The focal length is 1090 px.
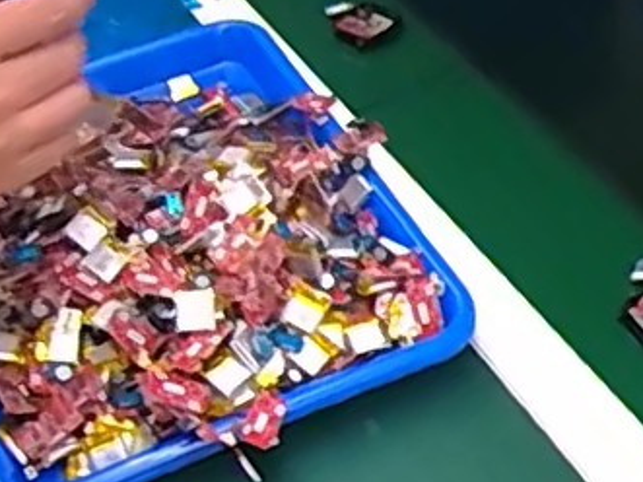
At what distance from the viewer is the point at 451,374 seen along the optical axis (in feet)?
1.722

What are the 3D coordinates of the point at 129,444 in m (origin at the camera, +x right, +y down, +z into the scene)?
(-0.089, 0.094, 0.506)

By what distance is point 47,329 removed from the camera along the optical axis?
53.8 centimetres

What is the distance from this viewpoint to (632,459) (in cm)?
59.7

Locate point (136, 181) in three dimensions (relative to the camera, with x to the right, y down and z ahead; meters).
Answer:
(-0.099, -0.032, 0.585)

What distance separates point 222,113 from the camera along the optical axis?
0.675 metres

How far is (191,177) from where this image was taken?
582mm

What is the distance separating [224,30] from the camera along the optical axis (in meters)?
0.730

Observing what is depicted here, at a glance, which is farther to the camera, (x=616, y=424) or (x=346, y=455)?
(x=616, y=424)

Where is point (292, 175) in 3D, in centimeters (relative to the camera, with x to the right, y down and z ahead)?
(-1.6, -3.5, 59.0)

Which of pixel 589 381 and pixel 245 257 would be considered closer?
pixel 245 257

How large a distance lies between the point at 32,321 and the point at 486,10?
934 mm

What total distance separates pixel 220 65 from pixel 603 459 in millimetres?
355

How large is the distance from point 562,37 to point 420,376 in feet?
3.082

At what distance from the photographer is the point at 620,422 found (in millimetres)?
614

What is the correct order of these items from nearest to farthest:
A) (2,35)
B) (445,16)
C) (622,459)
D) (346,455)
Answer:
(2,35), (346,455), (622,459), (445,16)

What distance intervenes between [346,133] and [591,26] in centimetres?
82.1

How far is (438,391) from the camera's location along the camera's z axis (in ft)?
1.731

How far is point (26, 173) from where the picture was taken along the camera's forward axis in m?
0.497

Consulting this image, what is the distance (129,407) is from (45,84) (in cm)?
15.5

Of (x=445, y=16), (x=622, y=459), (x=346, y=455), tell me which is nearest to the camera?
(x=346, y=455)

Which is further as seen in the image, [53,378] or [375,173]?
[375,173]

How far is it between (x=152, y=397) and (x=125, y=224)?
0.374 feet
